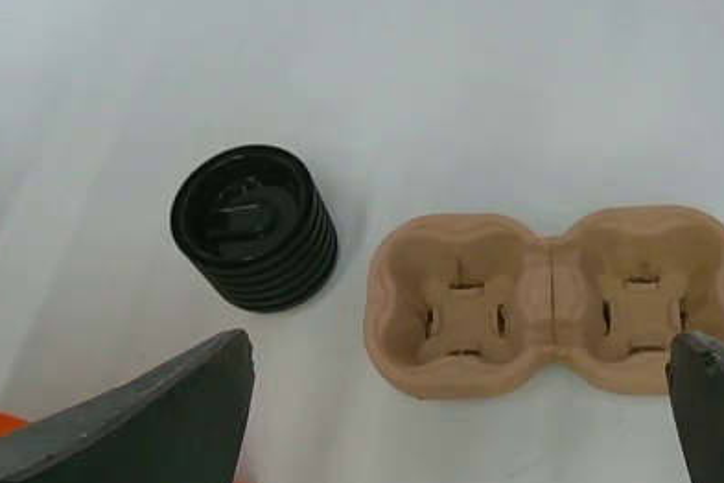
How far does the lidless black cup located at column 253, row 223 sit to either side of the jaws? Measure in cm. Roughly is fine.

left 13 centimeters

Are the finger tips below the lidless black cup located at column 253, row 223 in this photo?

yes

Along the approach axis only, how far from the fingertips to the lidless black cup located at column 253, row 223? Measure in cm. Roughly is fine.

22 centimeters

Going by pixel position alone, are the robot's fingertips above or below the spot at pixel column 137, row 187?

below

